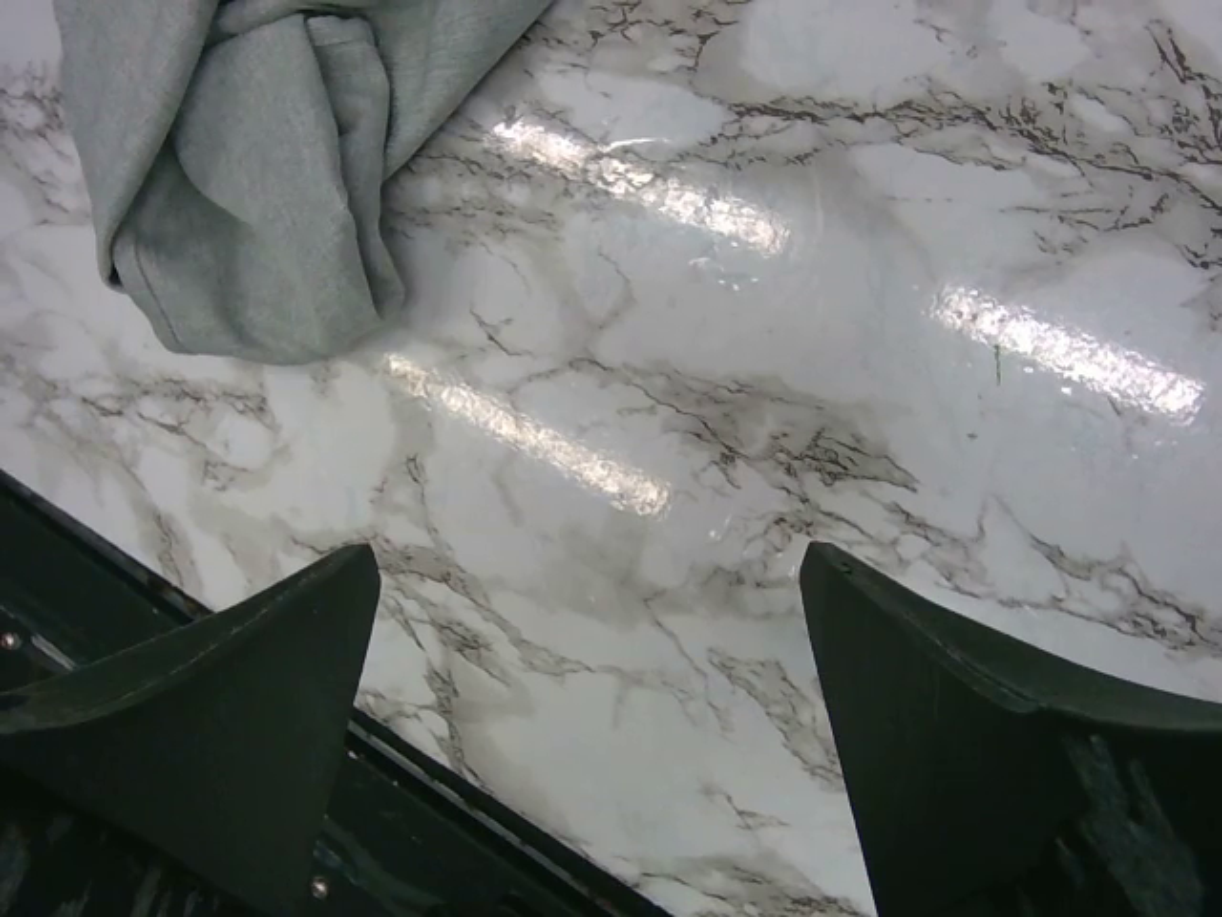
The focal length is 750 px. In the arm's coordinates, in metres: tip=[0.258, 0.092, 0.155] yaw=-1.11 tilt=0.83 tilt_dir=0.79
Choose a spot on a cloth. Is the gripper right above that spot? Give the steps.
Cloth: at (243, 128)
Where the gripper would land: (727, 479)
Gap right in the picture: about -0.181 m
Gap up in the picture: about 0.137 m
Picture right, in the arm's axes = (cos(yaw), sin(yaw)) = (cos(-1.11), sin(-1.11)) = (0.445, -0.896)
Picture up, in the arm's axes = (-sin(yaw), cos(yaw)) = (0.896, 0.445)
Move = gap right * picture right + gap up * picture up = -0.181 * (0.445, -0.896) + 0.137 * (0.896, 0.445) = (0.042, 0.223) m
Target = tip + move = (0.258, 0.092) + (0.042, 0.223) = (0.300, 0.315) m
Distance to move = sqrt(0.042^2 + 0.223^2) = 0.227 m
Lined up (within 0.02 m)? 0.227 >= 0.02, so no
